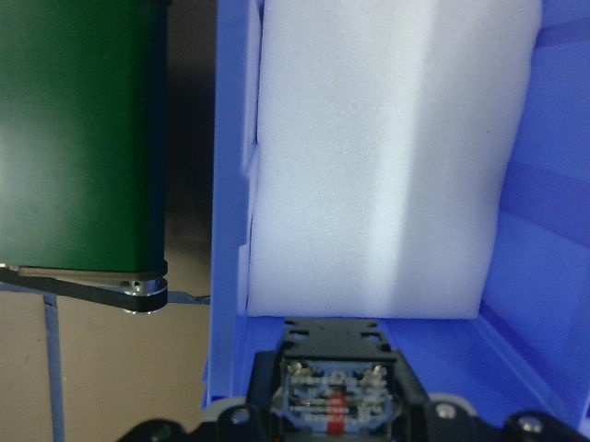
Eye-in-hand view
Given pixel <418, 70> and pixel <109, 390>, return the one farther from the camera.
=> pixel <109, 390>
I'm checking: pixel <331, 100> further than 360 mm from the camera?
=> nope
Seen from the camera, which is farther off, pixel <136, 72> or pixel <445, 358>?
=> pixel <445, 358>
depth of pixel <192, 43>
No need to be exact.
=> 287 mm
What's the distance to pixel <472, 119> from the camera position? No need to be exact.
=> 284 mm
